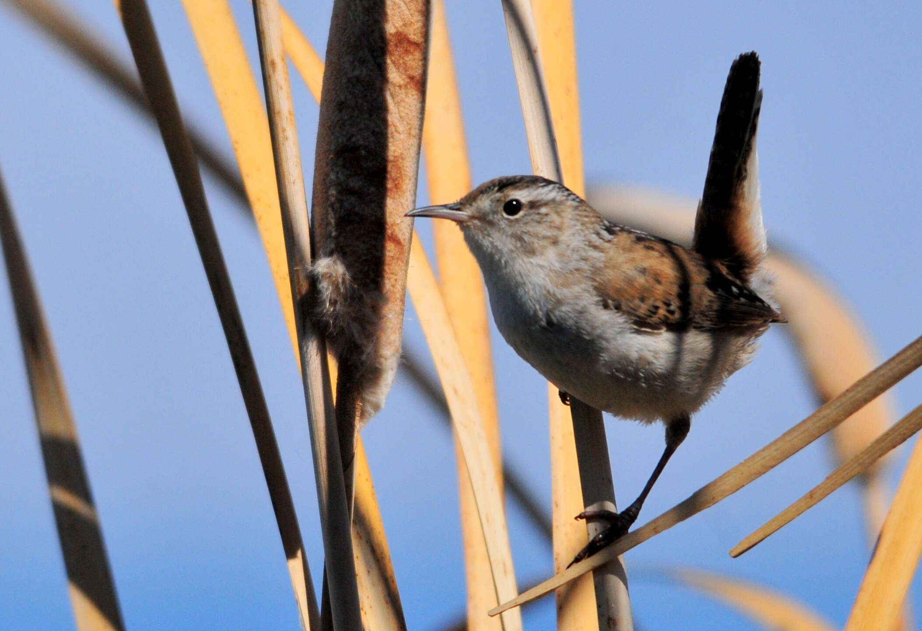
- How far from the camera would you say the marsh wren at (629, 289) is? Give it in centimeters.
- 23.9 centimeters
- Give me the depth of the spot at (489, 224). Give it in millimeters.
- 238 millimeters
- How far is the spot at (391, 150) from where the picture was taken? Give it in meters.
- 0.191 meters
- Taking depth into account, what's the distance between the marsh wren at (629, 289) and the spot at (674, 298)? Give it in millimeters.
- 12 millimeters
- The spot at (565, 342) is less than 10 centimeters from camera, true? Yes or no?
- no
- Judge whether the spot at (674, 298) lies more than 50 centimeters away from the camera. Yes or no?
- no
